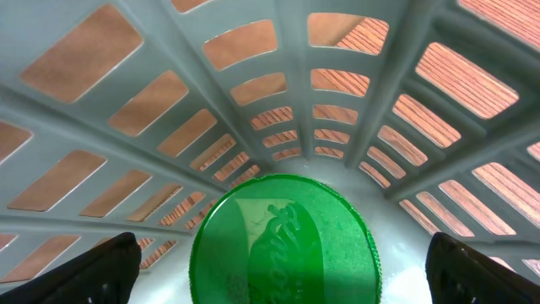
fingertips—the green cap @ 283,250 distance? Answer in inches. 0.2
